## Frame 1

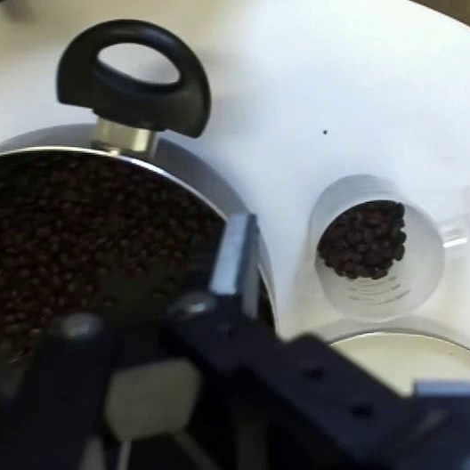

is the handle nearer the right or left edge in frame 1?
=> left
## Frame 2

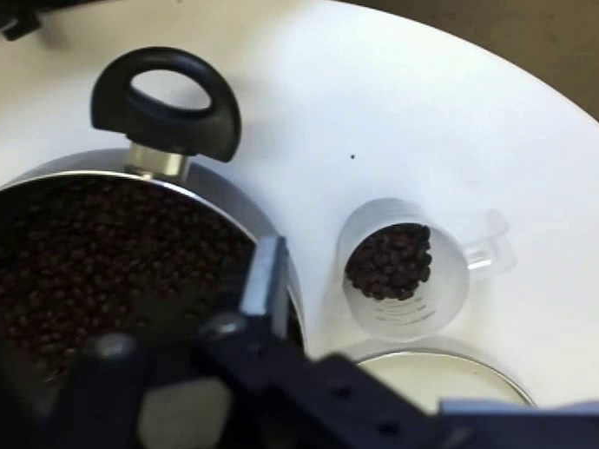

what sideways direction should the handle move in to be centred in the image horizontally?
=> right
